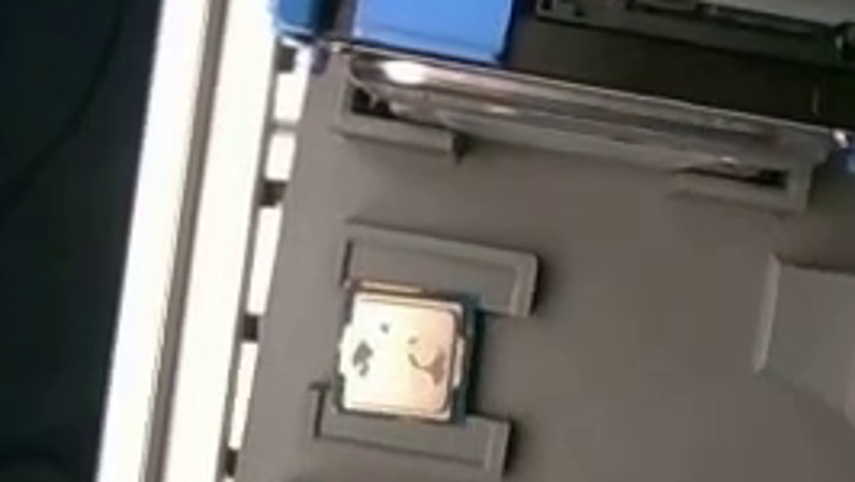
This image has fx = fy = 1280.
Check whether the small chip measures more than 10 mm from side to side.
yes

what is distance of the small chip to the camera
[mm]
354

